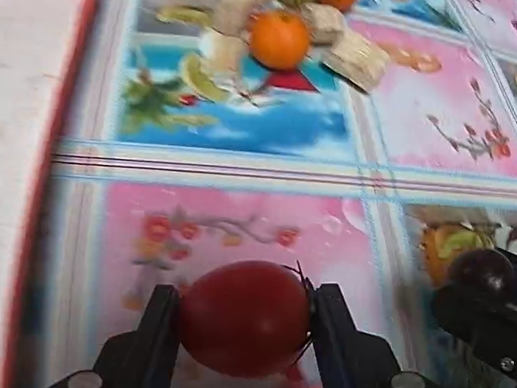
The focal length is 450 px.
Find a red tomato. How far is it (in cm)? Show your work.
Location: (244, 316)
Endpoints: (180, 319), (308, 319)
Apparent size = 308 − 180 = 128 px
Physical size ≈ 3.1 cm
Depth = focal length × physical size ÷ apparent size = 450 × 3.1 ÷ 128 = 10.9 cm
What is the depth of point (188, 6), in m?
0.269
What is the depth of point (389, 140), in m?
0.244
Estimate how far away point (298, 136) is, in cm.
22.9
